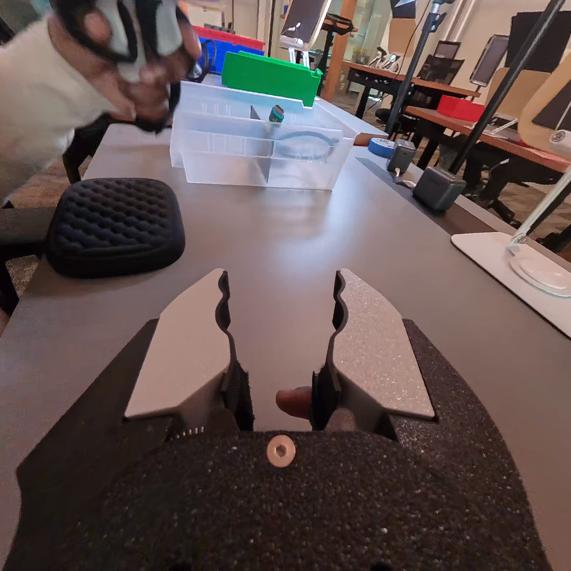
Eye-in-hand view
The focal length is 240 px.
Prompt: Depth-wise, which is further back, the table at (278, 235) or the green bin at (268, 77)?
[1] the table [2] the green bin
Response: [2]

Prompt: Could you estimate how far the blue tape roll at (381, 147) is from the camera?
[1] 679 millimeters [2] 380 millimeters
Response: [1]

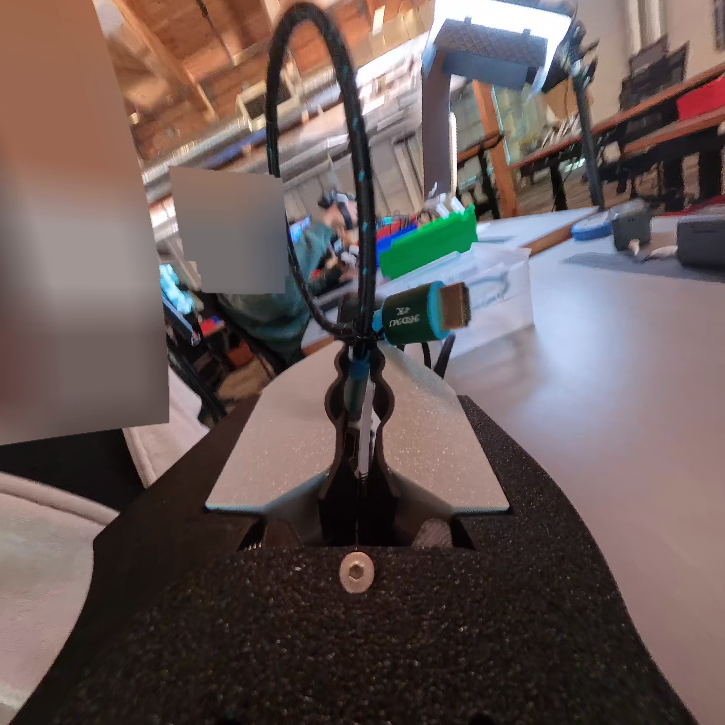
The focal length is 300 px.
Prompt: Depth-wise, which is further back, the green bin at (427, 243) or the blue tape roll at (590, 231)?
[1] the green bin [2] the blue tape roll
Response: [1]

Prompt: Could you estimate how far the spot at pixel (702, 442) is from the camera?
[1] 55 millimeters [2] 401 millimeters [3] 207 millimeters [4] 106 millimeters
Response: [3]

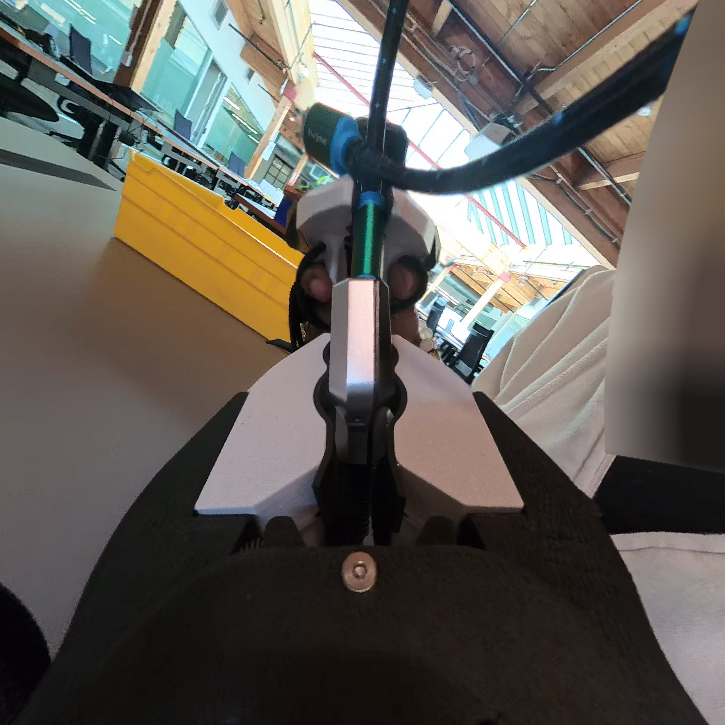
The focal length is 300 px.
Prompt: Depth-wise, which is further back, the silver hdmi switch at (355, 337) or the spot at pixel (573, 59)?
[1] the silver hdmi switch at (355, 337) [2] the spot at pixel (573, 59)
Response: [2]

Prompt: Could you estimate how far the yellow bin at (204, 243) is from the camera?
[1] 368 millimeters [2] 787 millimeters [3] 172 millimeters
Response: [1]

